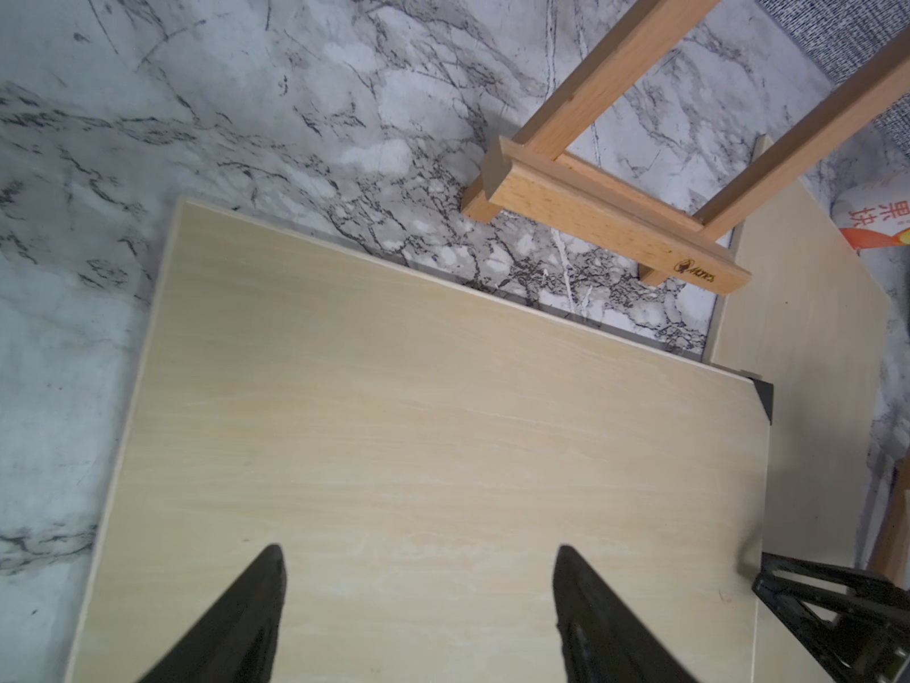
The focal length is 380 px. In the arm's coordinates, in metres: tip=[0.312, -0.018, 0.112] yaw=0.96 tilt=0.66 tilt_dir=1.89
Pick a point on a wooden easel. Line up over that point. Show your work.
Wooden easel: at (534, 181)
Spot straight below the gripper: (325, 468)
Offset right in the picture: about 0.081 m
Offset up in the picture: about 0.125 m
Picture right, in the arm's axes = (cos(yaw), sin(yaw)) = (cos(0.96), sin(0.96)) = (0.574, 0.819)
Picture up, in the arm's axes = (-sin(yaw), cos(yaw)) = (-0.819, 0.574)
Move = offset right * picture right + offset up * picture up = 0.081 * (0.574, 0.819) + 0.125 * (-0.819, 0.574) = (-0.056, 0.138) m
Goal = tip + move = (0.312, -0.018) + (-0.056, 0.138) = (0.256, 0.120) m
Length of the move = sqrt((-0.056)^2 + 0.138^2) = 0.149 m
Lined up already (within 0.02 m)? 0.149 >= 0.02, so no
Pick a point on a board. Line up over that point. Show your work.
Board: at (372, 418)
Spot straight below the gripper: (325, 468)
Offset right in the picture: about 0.024 m
Offset up in the picture: about 0.022 m
Picture right, in the arm's axes = (cos(yaw), sin(yaw)) = (cos(0.96), sin(0.96)) = (0.574, 0.819)
Picture up, in the arm's axes = (-sin(yaw), cos(yaw)) = (-0.819, 0.574)
Move = offset right * picture right + offset up * picture up = 0.024 * (0.574, 0.819) + 0.022 * (-0.819, 0.574) = (-0.004, 0.032) m
Goal = tip + move = (0.312, -0.018) + (-0.004, 0.032) = (0.308, 0.014) m
Length of the move = sqrt((-0.004)^2 + 0.032^2) = 0.032 m
Lined up already (within 0.02 m)? 0.032 >= 0.02, so no
